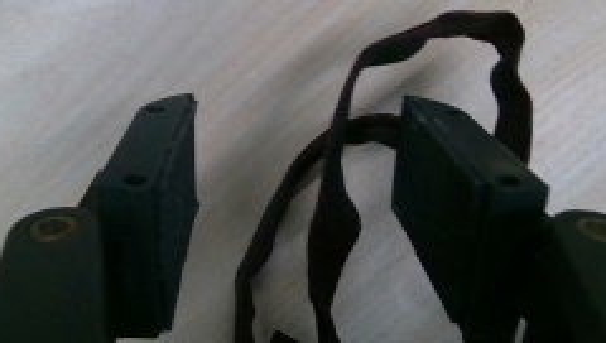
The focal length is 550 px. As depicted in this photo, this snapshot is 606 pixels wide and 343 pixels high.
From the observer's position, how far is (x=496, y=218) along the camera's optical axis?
0.077 meters

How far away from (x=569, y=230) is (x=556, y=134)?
0.069 meters

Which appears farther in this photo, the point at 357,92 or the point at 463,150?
the point at 357,92

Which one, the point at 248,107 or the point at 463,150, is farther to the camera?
the point at 248,107

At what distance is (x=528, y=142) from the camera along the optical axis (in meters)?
0.134

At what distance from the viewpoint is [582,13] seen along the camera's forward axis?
0.137 meters

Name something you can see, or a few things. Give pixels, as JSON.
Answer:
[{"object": "strap", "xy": [334, 218]}]

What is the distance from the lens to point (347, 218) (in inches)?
4.98

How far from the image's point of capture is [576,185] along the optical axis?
138mm

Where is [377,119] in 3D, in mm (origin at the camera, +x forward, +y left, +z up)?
(129, -17, 12)

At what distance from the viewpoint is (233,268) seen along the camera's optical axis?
129mm

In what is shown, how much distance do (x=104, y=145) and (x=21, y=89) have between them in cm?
2.3

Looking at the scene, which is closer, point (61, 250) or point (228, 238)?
point (61, 250)

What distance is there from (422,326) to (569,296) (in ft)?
0.229

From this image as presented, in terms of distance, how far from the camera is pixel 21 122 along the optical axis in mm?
122

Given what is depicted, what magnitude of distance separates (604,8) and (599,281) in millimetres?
97

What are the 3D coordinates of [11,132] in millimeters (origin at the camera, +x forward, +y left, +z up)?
(122, 68, 9)

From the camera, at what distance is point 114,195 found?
2.89 inches
